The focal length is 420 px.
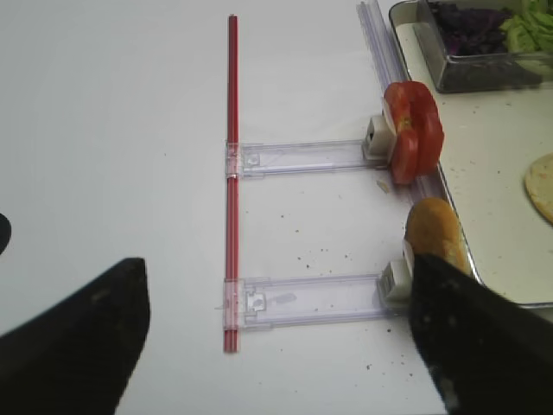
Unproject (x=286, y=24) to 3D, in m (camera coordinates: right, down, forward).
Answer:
(0.011, -0.197, 0.513)

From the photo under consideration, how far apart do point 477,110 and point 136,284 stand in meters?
0.409

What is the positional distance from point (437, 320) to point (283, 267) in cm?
24.5

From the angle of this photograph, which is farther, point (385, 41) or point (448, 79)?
point (385, 41)

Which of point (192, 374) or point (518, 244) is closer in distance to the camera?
point (192, 374)

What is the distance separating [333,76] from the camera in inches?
18.45

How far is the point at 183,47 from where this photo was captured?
1.611ft

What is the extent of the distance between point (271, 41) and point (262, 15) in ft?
0.162

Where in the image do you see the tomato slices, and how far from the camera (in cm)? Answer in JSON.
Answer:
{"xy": [414, 131], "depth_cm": 34.0}

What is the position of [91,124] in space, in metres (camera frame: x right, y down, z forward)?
(-0.188, -0.064, 0.429)

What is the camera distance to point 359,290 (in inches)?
13.12

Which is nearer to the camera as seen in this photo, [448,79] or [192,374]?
[192,374]

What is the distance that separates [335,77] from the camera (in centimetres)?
46.8

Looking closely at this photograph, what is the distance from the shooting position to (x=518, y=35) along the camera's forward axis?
437mm

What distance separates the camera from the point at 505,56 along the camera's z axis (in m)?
0.402

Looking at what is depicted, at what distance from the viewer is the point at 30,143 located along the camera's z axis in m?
0.417

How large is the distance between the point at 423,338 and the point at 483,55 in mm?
369

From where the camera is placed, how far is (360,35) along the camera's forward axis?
0.506 metres
